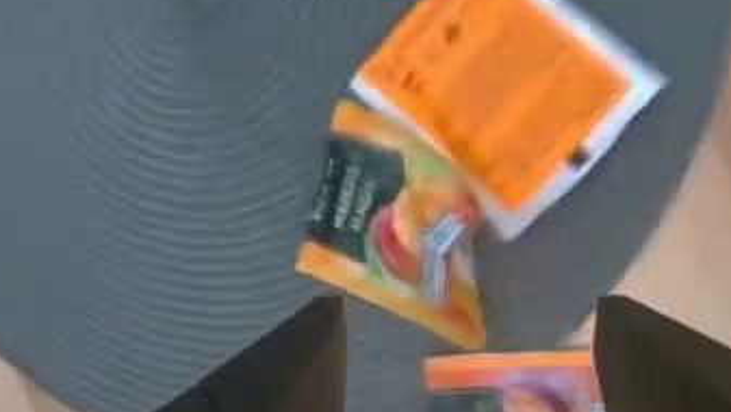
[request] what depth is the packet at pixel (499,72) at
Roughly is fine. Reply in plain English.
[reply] The z-distance from the camera to the packet at pixel (499,72) is 9 inches.
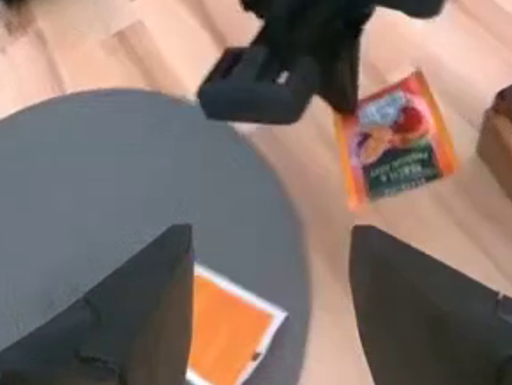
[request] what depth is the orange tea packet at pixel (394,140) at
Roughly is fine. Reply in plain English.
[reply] The z-distance from the camera to the orange tea packet at pixel (394,140) is 14 inches.
